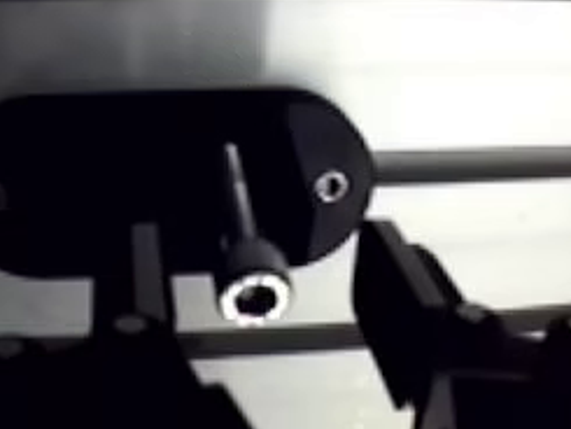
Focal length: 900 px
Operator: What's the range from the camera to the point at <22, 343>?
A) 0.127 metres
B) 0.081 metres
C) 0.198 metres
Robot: A) 0.127 metres
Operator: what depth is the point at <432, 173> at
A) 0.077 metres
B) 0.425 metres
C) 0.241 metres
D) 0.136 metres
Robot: C) 0.241 metres
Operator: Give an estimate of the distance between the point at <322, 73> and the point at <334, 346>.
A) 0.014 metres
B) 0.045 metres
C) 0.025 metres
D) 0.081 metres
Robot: D) 0.081 metres
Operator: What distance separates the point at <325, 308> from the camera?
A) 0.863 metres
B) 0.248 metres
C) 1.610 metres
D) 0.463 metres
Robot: B) 0.248 metres
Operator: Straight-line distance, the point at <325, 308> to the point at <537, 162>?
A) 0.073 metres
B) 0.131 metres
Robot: A) 0.073 metres
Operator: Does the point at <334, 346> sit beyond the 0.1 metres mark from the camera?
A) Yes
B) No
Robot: A) Yes
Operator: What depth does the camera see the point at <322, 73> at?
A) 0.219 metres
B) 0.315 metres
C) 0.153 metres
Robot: A) 0.219 metres
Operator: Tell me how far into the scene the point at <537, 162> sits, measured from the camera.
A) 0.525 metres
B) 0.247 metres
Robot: B) 0.247 metres
